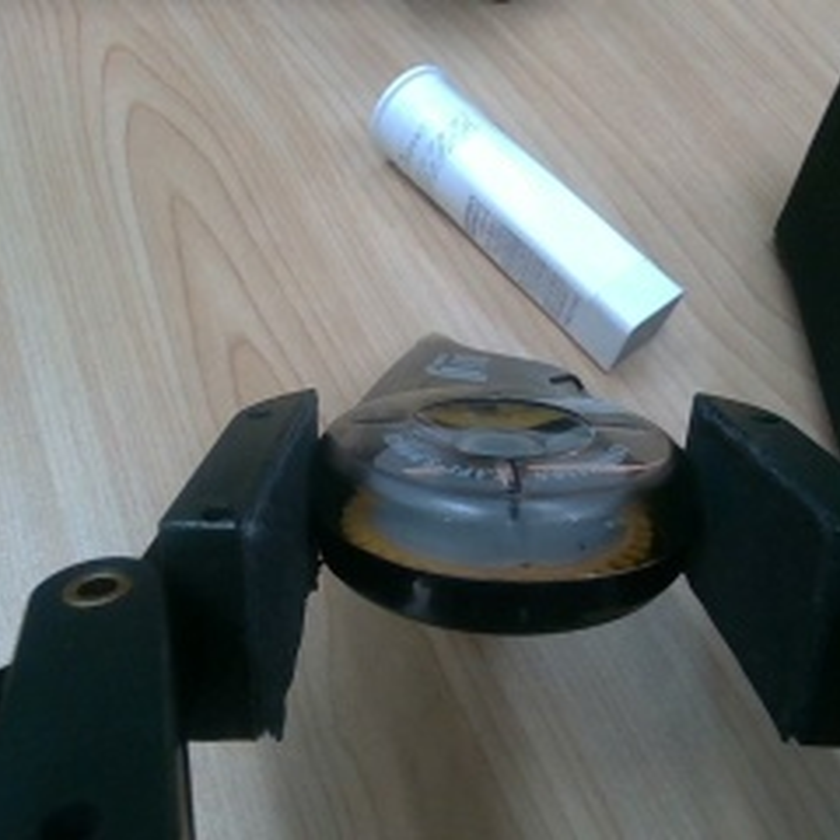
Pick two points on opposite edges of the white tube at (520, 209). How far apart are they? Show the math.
Real span ≈ 2.5 cm
Opposite edges: (480, 251), (554, 176)
Span in the image = √((554 − 480)² + (251 − 176)²) = 105 px
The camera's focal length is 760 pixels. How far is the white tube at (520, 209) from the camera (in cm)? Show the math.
Depth = focal length × real span ÷ span in the image = 760 × 2.5 ÷ 105 = 18.1 cm
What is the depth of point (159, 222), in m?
0.20
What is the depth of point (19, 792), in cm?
4.8
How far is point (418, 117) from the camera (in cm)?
19.0
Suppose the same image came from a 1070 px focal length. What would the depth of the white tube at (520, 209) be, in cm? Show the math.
Depth = focal length × real span ÷ span in the image = 1070 × 2.5 ÷ 105 = 25.5 cm
